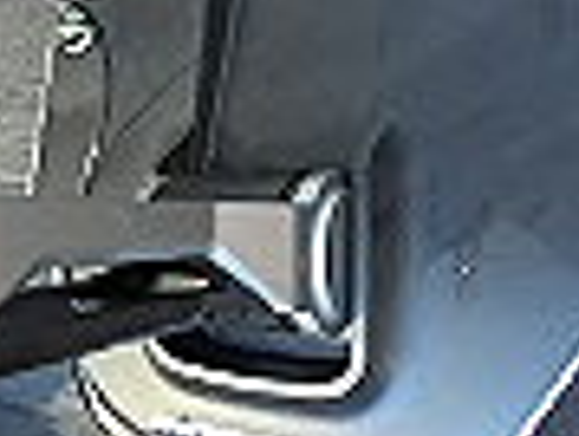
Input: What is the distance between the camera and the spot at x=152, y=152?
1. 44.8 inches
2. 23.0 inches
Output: 2. 23.0 inches
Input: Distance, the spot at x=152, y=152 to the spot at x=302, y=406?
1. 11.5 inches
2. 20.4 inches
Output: 1. 11.5 inches
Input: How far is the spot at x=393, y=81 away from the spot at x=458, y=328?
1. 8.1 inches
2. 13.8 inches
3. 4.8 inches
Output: 1. 8.1 inches
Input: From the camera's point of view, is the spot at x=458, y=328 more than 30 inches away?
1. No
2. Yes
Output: 1. No
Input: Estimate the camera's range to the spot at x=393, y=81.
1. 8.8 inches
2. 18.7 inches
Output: 2. 18.7 inches
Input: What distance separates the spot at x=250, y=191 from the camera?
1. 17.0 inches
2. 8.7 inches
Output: 1. 17.0 inches
